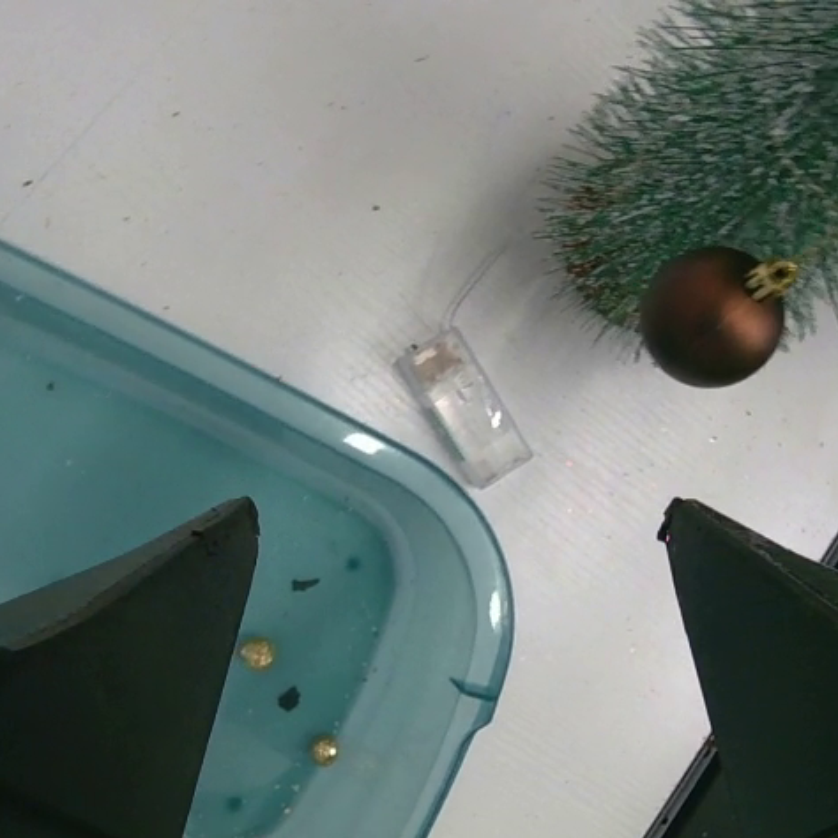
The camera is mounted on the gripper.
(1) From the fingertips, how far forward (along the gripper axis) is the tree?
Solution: 0.094 metres.
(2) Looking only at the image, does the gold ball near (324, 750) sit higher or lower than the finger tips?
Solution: Lower.
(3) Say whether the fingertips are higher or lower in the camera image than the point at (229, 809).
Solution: Higher.
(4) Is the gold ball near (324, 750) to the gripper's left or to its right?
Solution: Left.
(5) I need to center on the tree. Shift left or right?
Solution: Right.
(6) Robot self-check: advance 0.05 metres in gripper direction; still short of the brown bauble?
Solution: Yes.
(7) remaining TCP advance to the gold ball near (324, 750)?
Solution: 0.013 metres.
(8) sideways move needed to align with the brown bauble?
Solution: Right by 0.077 metres.
